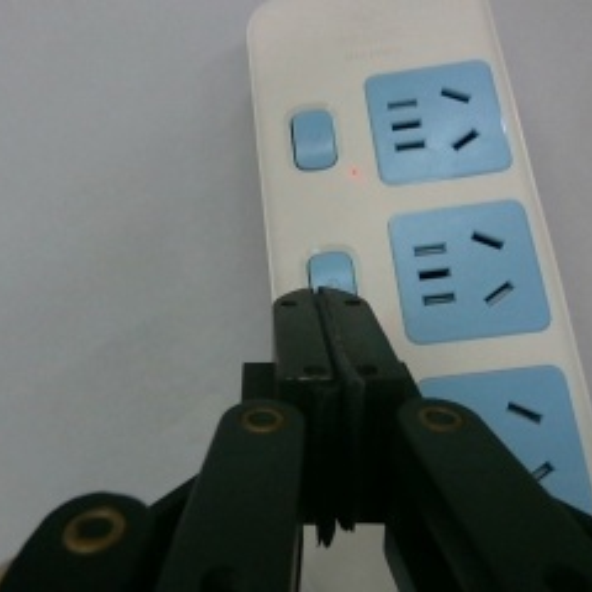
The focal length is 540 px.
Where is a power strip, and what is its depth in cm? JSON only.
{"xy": [405, 223], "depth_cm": 13.9}
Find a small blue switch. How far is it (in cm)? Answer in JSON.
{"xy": [314, 154], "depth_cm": 14.7}
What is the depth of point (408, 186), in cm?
14.2
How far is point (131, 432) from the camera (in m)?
0.16
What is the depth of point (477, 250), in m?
0.14
